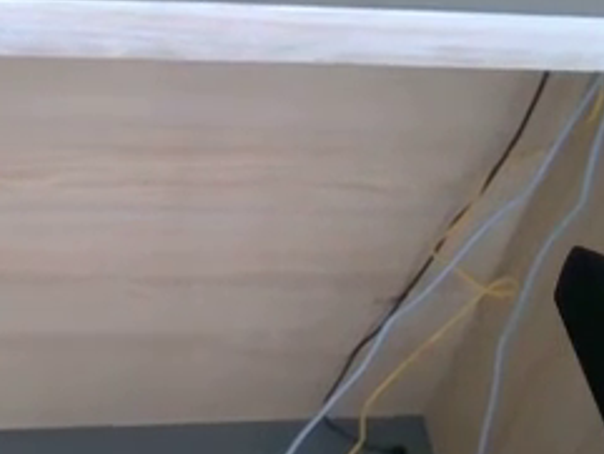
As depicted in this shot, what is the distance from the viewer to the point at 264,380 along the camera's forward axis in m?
1.184

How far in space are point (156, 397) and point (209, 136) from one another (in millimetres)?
456

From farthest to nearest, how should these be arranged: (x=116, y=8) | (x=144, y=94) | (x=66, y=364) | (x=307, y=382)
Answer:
(x=307, y=382), (x=66, y=364), (x=144, y=94), (x=116, y=8)

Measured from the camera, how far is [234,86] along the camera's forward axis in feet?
2.769

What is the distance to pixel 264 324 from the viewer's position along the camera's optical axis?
43.25 inches

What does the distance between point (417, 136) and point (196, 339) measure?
0.389 meters

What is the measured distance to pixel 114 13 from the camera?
0.221 meters

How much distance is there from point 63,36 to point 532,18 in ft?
0.424

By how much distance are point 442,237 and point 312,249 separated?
0.525ft

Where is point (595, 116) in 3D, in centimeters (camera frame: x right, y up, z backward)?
(28.7, 10.5, -89.3)

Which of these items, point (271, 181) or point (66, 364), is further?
point (66, 364)

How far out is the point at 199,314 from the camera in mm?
1062

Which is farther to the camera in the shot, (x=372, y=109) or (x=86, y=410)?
(x=86, y=410)

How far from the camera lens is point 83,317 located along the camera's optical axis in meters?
1.023

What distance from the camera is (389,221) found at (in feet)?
3.336

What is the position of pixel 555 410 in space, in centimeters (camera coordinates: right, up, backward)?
(28.1, -20.9, -97.0)

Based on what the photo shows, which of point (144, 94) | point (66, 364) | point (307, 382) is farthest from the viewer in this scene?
point (307, 382)

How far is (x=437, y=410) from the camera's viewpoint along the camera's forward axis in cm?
123.7

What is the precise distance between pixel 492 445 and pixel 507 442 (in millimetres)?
42

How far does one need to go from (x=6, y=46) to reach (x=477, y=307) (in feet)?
3.181

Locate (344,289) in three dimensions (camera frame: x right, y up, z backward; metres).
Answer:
(0.052, -0.083, -1.081)

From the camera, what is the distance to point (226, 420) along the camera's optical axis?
1232 mm

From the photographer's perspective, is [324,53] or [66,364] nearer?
[324,53]
